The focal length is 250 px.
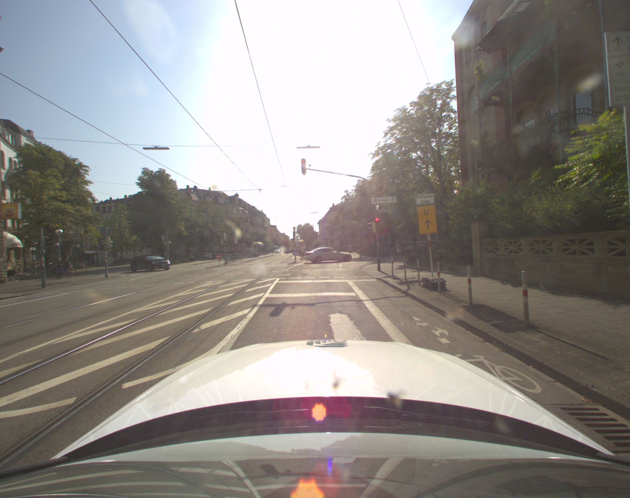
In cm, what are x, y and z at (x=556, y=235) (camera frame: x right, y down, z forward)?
(635, -34, 634)

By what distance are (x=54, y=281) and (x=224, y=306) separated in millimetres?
19736

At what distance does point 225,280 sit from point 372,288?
26.5ft

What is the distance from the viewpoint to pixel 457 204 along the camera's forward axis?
10.5 meters

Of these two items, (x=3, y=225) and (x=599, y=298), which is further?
(x=3, y=225)

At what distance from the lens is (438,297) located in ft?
22.4

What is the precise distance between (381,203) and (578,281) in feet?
31.2

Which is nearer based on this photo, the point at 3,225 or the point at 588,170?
the point at 588,170

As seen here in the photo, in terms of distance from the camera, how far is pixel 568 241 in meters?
6.59

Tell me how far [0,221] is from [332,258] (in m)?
23.3

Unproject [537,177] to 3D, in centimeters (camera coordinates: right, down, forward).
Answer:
(866, -273, 936)

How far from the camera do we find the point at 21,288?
14.5m

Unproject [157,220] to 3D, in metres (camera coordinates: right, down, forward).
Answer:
(-21.12, -3.78, 34.15)

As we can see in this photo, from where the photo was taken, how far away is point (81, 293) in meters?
12.1

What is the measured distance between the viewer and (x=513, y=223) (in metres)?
7.46

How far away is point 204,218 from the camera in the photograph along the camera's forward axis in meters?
52.0

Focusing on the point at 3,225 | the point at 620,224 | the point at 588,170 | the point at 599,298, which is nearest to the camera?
the point at 599,298

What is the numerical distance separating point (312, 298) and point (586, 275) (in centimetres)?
682

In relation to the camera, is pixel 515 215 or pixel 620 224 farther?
pixel 515 215

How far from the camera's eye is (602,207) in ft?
18.9

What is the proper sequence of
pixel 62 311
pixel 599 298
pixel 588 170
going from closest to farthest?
pixel 599 298, pixel 588 170, pixel 62 311

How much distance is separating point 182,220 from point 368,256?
30.4 meters

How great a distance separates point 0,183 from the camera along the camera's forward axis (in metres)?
16.9
